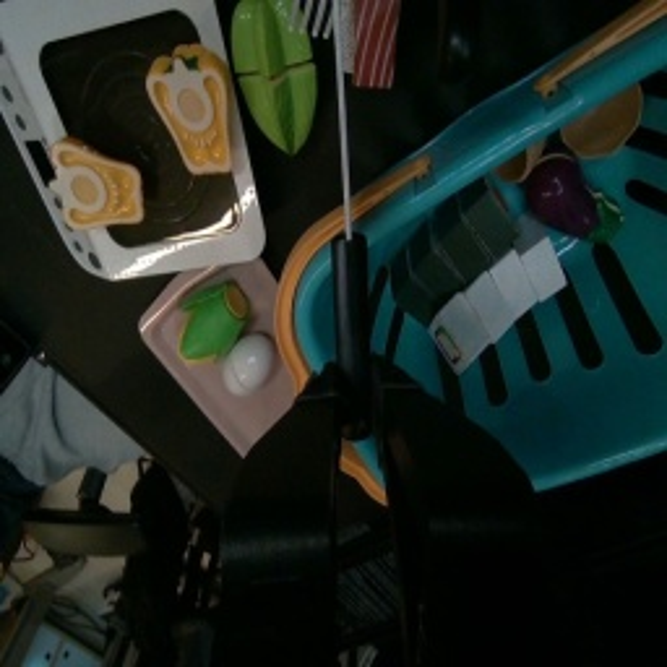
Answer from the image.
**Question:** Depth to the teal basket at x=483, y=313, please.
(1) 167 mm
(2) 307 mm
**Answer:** (2) 307 mm

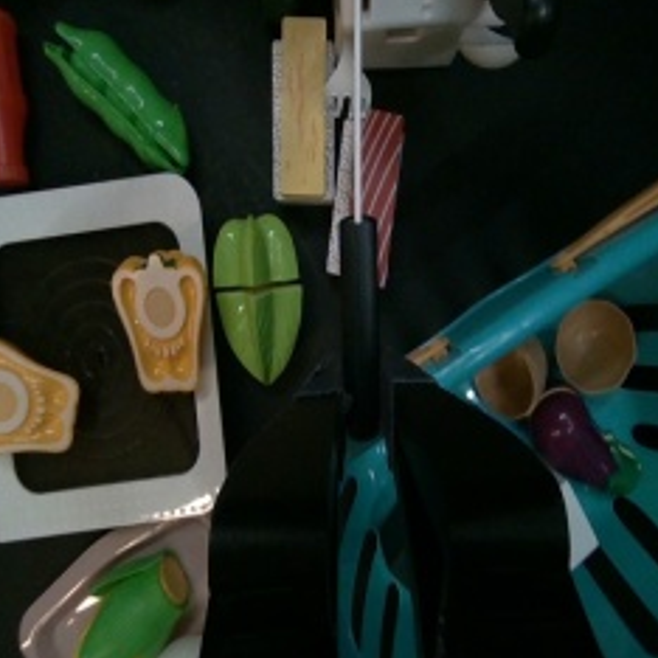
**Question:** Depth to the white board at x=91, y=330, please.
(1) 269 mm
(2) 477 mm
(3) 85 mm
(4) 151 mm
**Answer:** (1) 269 mm

